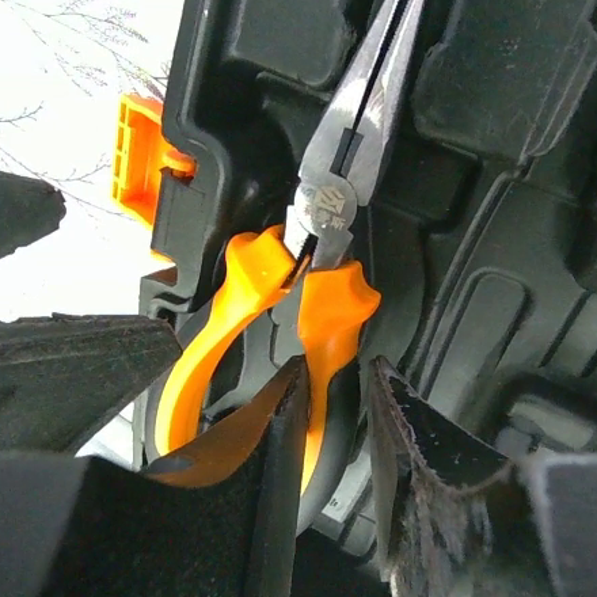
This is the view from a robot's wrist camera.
For someone facing the lens head-on, which arm, right or left, could reach the orange latch @ column 143, row 152 without crossing their body?
Answer: Right
Would a sideways shift to the camera's right take the gripper away from or toward the orange latch @ column 143, row 152?
Answer: Away from
